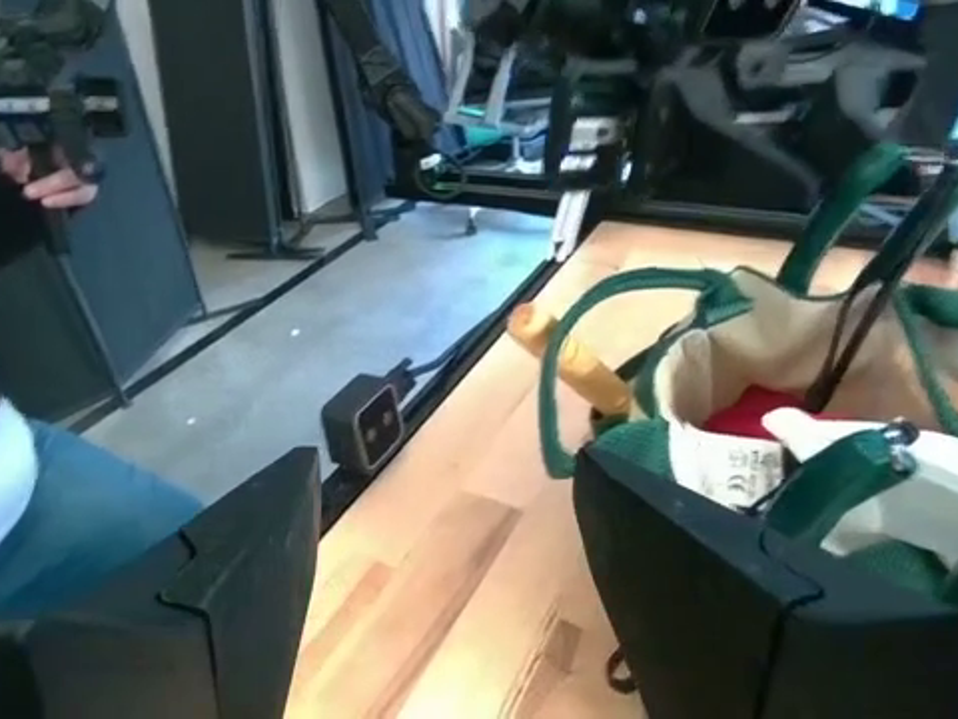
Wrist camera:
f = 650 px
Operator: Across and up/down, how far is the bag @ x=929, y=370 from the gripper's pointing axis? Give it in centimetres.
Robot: It's 19.2 centimetres to the right and 3.3 centimetres down.
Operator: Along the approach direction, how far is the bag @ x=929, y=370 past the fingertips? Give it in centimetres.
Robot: 13.0 centimetres from the fingertips.
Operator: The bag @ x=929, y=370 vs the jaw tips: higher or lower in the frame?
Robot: In the frame, the bag @ x=929, y=370 appears higher than the jaw tips.
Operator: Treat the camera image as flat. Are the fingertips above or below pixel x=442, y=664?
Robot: In the camera image, the fingertips are above pixel x=442, y=664.
